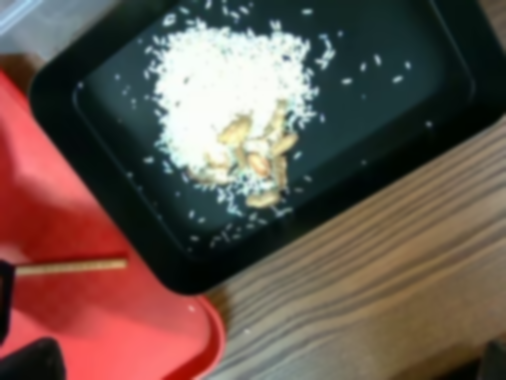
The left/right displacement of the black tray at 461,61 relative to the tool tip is 12.7 cm right.
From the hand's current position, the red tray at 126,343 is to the left.
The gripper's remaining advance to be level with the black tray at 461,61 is 23.1 cm.
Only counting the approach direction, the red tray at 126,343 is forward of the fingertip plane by 22.1 cm.
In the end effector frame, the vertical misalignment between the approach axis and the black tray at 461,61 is 3.7 cm up.
